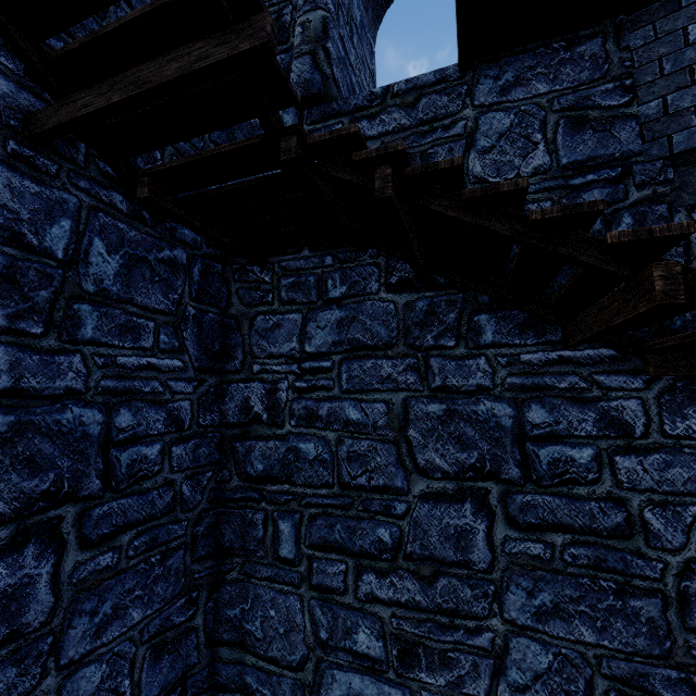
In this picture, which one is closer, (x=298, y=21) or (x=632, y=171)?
(x=632, y=171)

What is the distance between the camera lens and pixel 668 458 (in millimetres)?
2875

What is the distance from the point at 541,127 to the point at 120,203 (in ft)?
13.7

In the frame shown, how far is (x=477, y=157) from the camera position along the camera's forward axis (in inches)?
145

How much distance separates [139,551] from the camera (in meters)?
3.29

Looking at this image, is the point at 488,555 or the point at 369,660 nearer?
the point at 488,555

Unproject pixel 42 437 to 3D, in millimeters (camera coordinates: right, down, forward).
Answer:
(-2280, 671, 2602)

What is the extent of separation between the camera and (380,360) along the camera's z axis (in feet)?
12.4

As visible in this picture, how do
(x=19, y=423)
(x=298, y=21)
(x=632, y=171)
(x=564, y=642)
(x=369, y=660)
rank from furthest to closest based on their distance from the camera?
(x=298, y=21), (x=369, y=660), (x=632, y=171), (x=564, y=642), (x=19, y=423)

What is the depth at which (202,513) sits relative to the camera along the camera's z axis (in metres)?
4.00

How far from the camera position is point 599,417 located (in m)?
3.06

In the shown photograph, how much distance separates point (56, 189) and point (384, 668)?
5214 mm

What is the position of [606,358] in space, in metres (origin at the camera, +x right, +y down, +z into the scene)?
(2.30, 0.09, 3.10)

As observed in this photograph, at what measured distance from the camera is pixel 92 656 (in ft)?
9.37

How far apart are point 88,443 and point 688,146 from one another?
570cm

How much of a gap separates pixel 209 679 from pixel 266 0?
342 inches

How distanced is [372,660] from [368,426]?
2.29 meters

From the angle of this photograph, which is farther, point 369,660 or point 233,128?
point 233,128

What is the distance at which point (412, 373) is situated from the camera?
366 centimetres

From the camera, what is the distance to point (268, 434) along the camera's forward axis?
4.16 m

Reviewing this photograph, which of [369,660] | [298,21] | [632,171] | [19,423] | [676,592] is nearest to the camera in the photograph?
[19,423]

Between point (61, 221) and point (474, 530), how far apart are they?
14.7 ft

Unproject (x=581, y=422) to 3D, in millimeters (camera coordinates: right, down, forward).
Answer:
(2082, 665, 3105)
